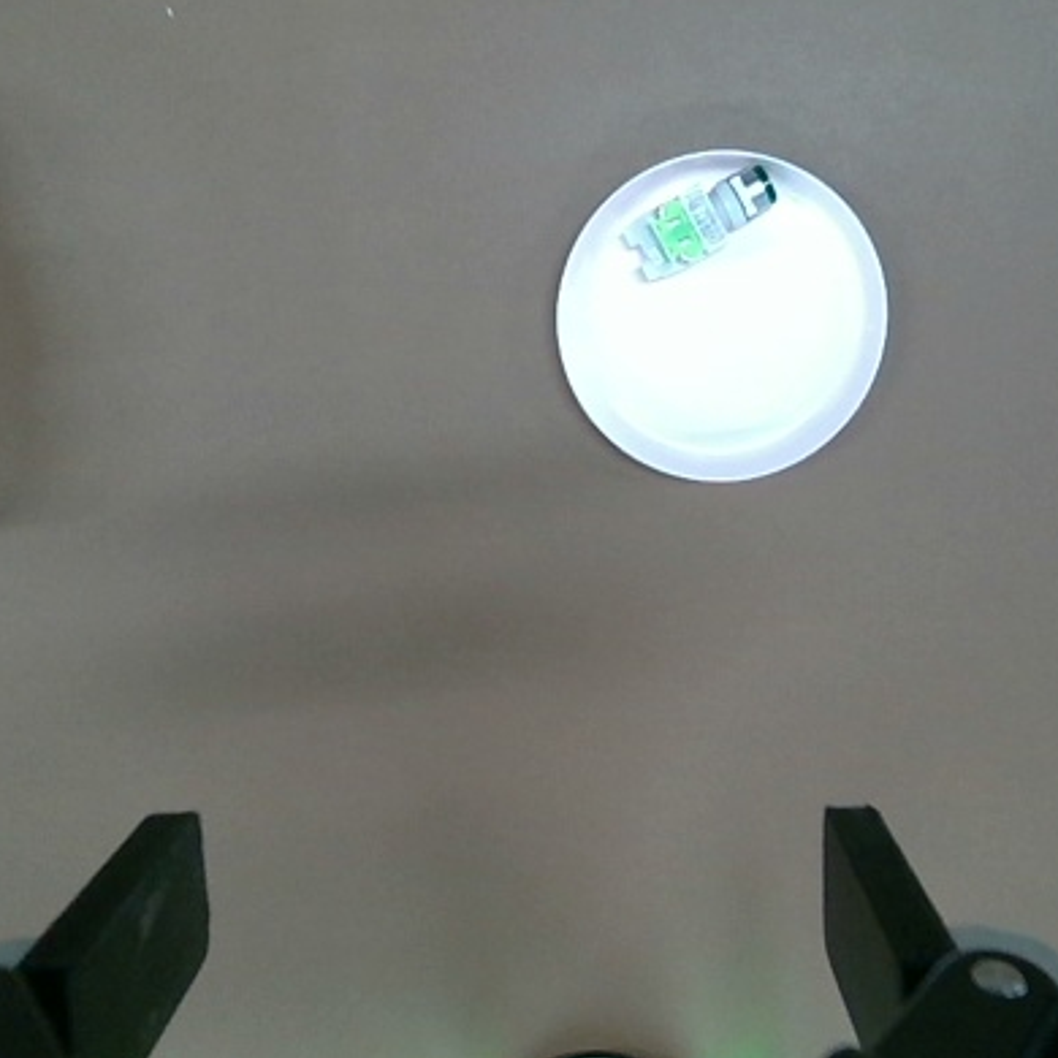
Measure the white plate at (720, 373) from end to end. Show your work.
Physical size ≈ 18.3 cm
Edges: (721, 150), (721, 478)
Size in pixels = 478 - 150 = 328 px
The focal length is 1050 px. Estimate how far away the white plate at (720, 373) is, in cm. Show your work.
Depth = focal length * physical size / size in pixels = 1050 * 18.3 / 328 = 58.6 cm
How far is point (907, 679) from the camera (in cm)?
63.7
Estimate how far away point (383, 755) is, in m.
0.652
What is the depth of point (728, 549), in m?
0.626
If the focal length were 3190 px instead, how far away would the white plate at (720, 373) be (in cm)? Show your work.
Depth = focal length * physical size / size in pixels = 3190 * 18.3 / 328 = 178.0 cm
